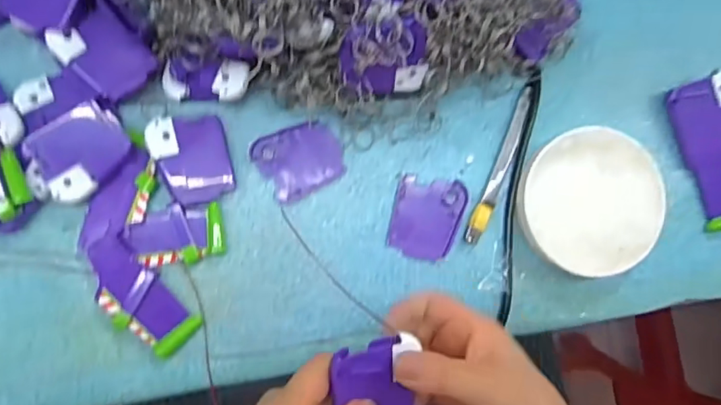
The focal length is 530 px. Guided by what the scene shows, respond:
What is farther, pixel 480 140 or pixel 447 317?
pixel 480 140

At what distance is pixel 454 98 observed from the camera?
16.47 inches

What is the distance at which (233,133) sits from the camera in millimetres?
395

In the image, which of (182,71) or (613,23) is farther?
(613,23)

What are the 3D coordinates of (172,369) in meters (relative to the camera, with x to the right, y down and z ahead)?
(-0.134, 0.119, 0.380)

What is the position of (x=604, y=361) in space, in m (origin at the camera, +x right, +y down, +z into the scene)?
(0.504, 0.329, 1.098)

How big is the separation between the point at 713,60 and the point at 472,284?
0.28 meters

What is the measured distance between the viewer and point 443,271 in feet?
1.32

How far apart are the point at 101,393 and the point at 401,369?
0.22 metres

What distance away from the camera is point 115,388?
37.5 centimetres

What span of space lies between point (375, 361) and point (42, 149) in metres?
0.26

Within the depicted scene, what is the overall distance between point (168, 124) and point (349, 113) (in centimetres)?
12.9

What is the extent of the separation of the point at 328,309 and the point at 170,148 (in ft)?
0.53

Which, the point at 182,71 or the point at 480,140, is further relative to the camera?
the point at 480,140

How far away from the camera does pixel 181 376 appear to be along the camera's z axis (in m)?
0.38

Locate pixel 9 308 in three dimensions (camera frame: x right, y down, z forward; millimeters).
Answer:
(-244, 74, 370)

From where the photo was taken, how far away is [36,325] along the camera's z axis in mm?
371

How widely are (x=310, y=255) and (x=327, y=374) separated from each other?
11.5 cm

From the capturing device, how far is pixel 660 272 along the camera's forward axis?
42.0 cm

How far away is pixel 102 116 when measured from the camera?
363mm

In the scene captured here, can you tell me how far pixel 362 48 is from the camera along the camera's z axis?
338 millimetres
